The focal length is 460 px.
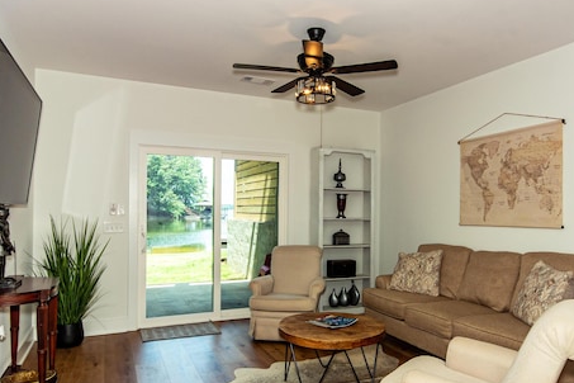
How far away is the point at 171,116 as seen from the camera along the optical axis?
17.4 ft

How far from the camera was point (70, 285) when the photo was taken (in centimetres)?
445

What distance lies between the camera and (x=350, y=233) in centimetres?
616

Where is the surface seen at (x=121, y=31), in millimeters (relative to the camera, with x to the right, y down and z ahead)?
(-1255, -1216, 3676)

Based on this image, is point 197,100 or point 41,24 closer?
point 41,24

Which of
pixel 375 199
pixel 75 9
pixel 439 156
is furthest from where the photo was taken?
pixel 375 199

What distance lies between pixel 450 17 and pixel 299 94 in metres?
1.19

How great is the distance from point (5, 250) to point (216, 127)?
2.94 m

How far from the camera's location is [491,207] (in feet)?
14.4

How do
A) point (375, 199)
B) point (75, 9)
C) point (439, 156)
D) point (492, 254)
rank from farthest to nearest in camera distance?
1. point (375, 199)
2. point (439, 156)
3. point (492, 254)
4. point (75, 9)

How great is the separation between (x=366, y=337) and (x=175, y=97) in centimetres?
354

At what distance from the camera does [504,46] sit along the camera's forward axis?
3774 millimetres

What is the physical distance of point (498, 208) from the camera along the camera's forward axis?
4.29m

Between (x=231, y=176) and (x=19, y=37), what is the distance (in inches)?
99.2

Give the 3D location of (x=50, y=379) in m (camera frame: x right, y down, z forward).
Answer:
(-1.56, 1.24, 3.12)

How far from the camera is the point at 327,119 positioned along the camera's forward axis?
6.09 m

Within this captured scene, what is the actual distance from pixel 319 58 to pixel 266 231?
9.69 ft

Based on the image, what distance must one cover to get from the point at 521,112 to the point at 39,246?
4.80 m

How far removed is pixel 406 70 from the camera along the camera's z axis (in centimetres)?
446

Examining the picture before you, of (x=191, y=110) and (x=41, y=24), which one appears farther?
(x=191, y=110)

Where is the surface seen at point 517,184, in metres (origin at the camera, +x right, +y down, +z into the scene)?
(2.10, -0.06, 4.10)

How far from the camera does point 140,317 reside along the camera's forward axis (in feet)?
16.9

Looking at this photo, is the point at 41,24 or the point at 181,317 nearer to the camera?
the point at 41,24
